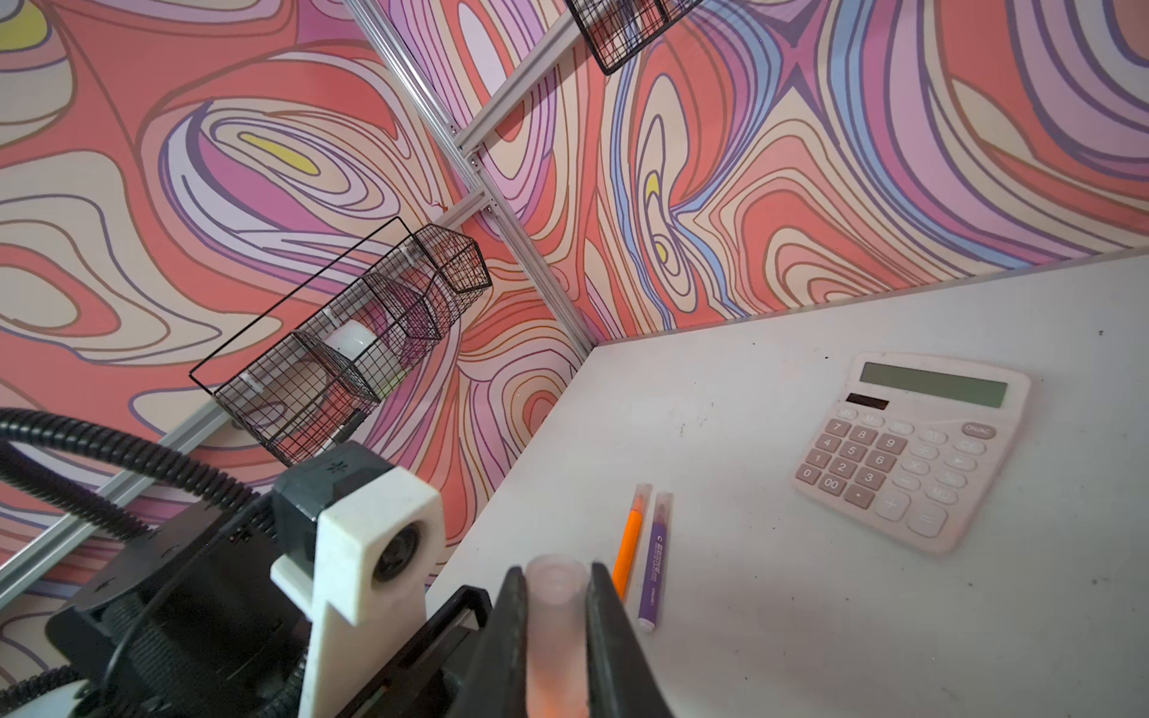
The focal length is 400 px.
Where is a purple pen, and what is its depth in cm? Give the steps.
Pixel: (656, 557)
Opposite edges: (646, 626), (666, 493)
Size in the image = √((666 − 646)² + (626 − 493)²) = 134 px
Physical size ≈ 13.2 cm
Depth = focal length × physical size / size in the image = 400 × 13.2 / 134 = 39.4 cm
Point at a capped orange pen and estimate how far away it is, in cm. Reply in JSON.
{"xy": [626, 539], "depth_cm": 43.6}
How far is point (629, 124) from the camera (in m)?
0.580
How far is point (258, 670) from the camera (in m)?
0.165
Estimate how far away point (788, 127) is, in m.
0.474
